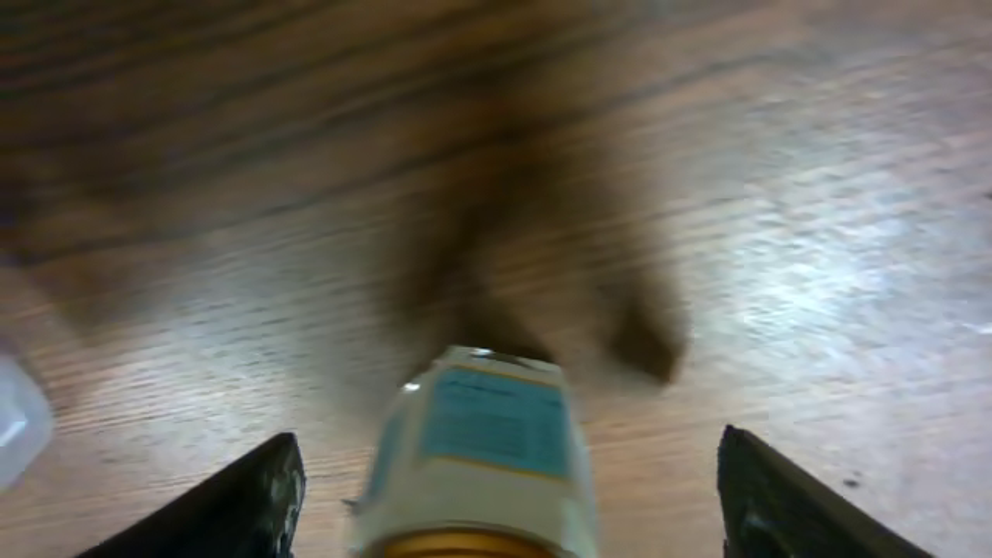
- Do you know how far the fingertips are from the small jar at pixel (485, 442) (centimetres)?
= 1.5
